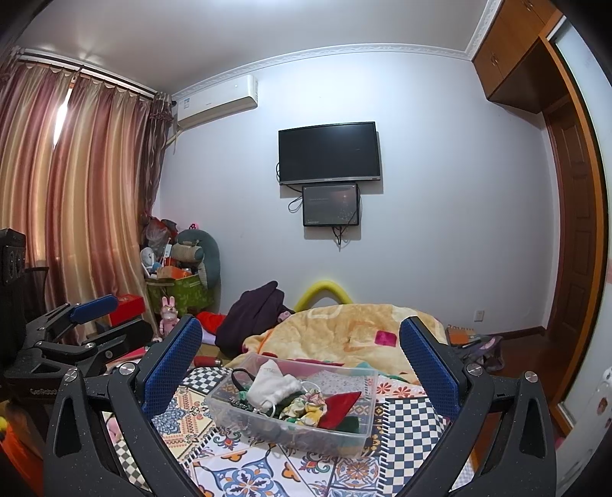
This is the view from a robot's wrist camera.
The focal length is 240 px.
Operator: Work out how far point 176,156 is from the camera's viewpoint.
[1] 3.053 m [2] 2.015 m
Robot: 2
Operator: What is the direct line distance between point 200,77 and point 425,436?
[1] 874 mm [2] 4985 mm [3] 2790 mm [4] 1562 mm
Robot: 3
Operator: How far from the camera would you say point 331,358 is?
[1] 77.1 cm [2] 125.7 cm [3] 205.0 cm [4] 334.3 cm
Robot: 1
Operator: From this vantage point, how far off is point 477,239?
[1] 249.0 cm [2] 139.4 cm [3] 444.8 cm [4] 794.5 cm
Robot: 2
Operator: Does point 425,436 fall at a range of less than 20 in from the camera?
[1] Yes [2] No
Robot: 1
